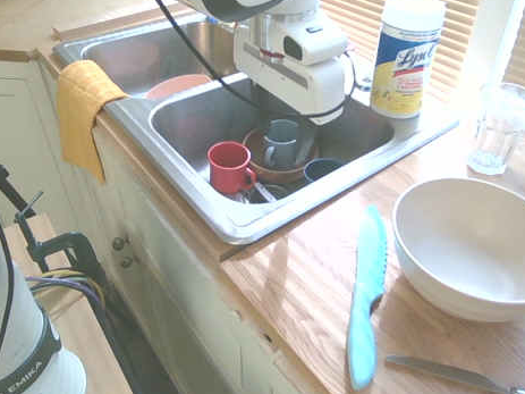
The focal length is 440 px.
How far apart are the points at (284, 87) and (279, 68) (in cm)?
2.5
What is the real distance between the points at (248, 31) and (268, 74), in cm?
6.4
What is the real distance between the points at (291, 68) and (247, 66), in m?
0.103
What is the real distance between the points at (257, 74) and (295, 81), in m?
0.085
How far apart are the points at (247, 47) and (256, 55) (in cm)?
2.2
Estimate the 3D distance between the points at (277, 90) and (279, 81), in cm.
1.6
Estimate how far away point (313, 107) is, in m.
0.538
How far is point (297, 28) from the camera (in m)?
0.509
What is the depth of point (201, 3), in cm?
44.0
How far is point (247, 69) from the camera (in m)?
0.638
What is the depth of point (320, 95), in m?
0.514
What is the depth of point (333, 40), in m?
0.505
